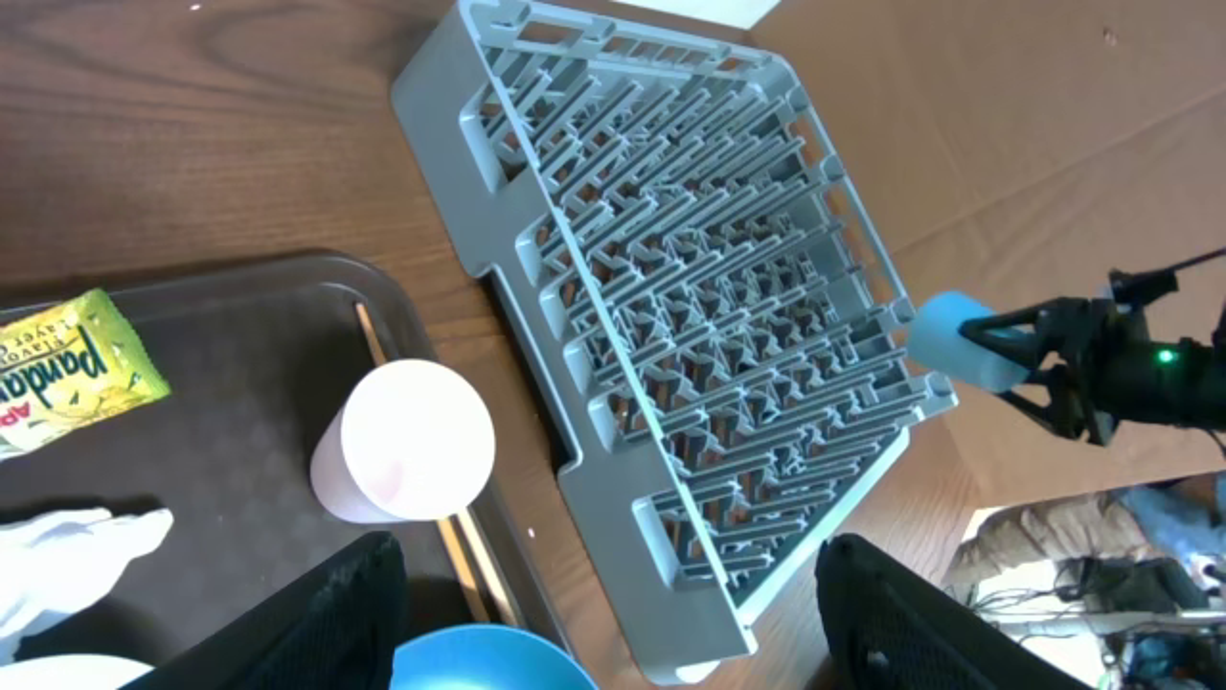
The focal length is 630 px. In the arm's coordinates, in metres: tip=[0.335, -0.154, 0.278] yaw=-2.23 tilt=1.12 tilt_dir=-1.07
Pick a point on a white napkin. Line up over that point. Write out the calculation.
White napkin: at (69, 549)
Going straight down, the gripper lands at: (223, 647)
Offset right in the picture ≈ -0.067 m
Offset up in the picture ≈ 0.031 m
Picture right, in the arm's axes = (cos(yaw), sin(yaw)) = (cos(-2.23), sin(-2.23)) = (-0.612, -0.790)
Picture up, in the arm's axes = (-sin(yaw), cos(yaw)) = (0.790, -0.612)
Move = offset right × picture right + offset up × picture up = -0.067 × (-0.612, -0.790) + 0.031 × (0.790, -0.612) = (0.065, 0.034) m
Goal = tip + move = (0.335, -0.154) + (0.065, 0.034) = (0.400, -0.120) m
Length of the move = √(0.065² + 0.034²) = 0.073 m
Already lined up (within 0.02 m)? 0.073 ≥ 0.02, so no
